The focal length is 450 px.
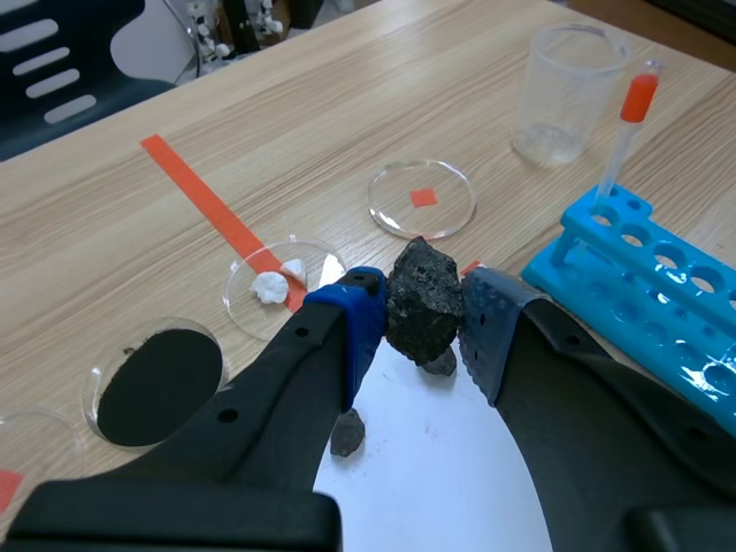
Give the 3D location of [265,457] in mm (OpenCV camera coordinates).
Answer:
(-18, 29, 76)

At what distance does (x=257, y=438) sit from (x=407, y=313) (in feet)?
0.264

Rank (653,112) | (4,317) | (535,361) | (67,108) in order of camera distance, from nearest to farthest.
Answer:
(535,361)
(4,317)
(653,112)
(67,108)

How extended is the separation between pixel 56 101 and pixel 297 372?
1133 mm

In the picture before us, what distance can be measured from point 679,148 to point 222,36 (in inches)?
72.90

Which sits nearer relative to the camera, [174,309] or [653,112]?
[174,309]

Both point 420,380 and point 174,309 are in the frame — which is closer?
point 420,380

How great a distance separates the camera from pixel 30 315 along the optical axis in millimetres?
326

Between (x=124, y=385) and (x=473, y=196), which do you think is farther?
(x=473, y=196)

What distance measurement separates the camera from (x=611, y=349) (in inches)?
11.96

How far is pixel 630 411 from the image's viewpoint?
0.077 meters

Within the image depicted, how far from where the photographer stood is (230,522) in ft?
0.165

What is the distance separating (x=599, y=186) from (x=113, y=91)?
1.071 meters

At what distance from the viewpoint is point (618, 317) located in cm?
30.3

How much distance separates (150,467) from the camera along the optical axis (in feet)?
0.219

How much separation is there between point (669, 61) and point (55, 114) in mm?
1104

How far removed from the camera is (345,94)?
0.479m

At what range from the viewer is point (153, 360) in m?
0.301

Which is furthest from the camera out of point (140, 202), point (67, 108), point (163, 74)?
point (163, 74)

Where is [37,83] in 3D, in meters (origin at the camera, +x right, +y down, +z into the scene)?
(-0.660, -0.397, 0.883)

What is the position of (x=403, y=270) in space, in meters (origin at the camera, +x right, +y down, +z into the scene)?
(0.010, -0.005, 0.153)

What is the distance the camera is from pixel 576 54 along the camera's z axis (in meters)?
0.390

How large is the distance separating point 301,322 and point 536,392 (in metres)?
0.058
